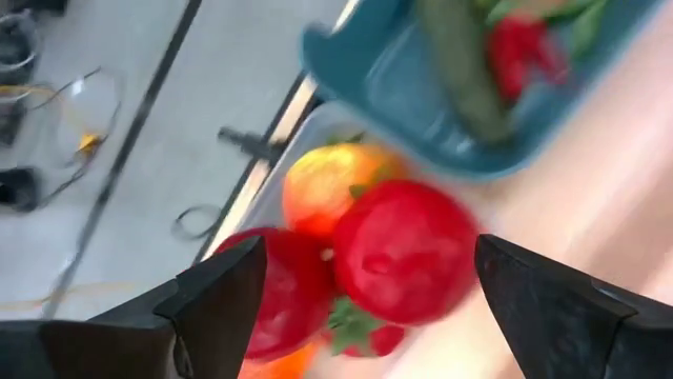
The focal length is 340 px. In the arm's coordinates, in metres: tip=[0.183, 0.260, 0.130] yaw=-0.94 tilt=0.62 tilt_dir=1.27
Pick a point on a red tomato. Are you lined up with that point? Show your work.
Red tomato: at (405, 232)
Going straight down, the gripper lands at: (403, 249)
Error right in the picture ~ 0.001 m
Error up in the picture ~ 0.008 m
Picture right, in the arm's axes = (cos(yaw), sin(yaw)) = (cos(-0.94), sin(-0.94)) = (0.590, -0.808)
Picture up, in the arm's axes = (-sin(yaw), cos(yaw)) = (0.808, 0.590)
Move = error right * picture right + error up * picture up = 0.001 * (0.590, -0.808) + 0.008 * (0.808, 0.590) = (0.007, 0.004) m
Target = tip + move = (0.183, 0.260) + (0.007, 0.004) = (0.190, 0.264) m
Distance to move = sqrt(0.007**2 + 0.004**2) = 0.008 m
Lined up (within 0.02 m)? 0.008 < 0.02, so yes
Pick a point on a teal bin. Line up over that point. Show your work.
Teal bin: at (368, 64)
Going straight down, the gripper lands at: (403, 249)
Error right in the picture ~ -0.039 m
Error up in the picture ~ 0.131 m
Picture right, in the arm's axes = (cos(yaw), sin(yaw)) = (cos(-0.94), sin(-0.94)) = (0.590, -0.808)
Picture up, in the arm's axes = (-sin(yaw), cos(yaw)) = (0.808, 0.590)
Move = error right * picture right + error up * picture up = -0.039 * (0.590, -0.808) + 0.131 * (0.808, 0.590) = (0.083, 0.109) m
Target = tip + move = (0.183, 0.260) + (0.083, 0.109) = (0.266, 0.369) m
Distance to move = sqrt(0.083**2 + 0.109**2) = 0.137 m
Lined up before the move (within 0.02 m)? 0.137 >= 0.02, so no
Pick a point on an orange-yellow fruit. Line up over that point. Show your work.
Orange-yellow fruit: at (340, 166)
Going straight down, the gripper lands at: (403, 249)
Error right in the picture ~ -0.038 m
Error up in the picture ~ 0.044 m
Picture right, in the arm's axes = (cos(yaw), sin(yaw)) = (cos(-0.94), sin(-0.94)) = (0.590, -0.808)
Picture up, in the arm's axes = (-sin(yaw), cos(yaw)) = (0.808, 0.590)
Move = error right * picture right + error up * picture up = -0.038 * (0.590, -0.808) + 0.044 * (0.808, 0.590) = (0.013, 0.057) m
Target = tip + move = (0.183, 0.260) + (0.013, 0.057) = (0.196, 0.317) m
Distance to move = sqrt(0.013**2 + 0.057**2) = 0.058 m
Lined up before the move (within 0.02 m)? 0.058 >= 0.02, so no
